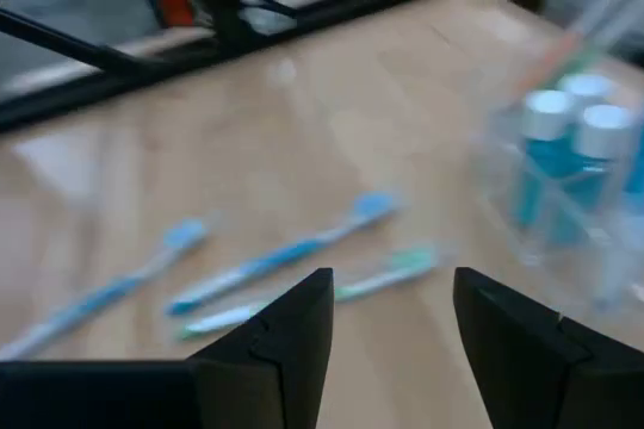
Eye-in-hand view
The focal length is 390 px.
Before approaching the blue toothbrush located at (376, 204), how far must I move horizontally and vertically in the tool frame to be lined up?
Right 4 millimeters, down 41 millimeters.

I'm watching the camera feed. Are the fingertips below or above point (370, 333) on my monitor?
Above.

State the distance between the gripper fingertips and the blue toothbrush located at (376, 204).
About 194 millimeters.

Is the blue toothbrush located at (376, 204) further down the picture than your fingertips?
No.

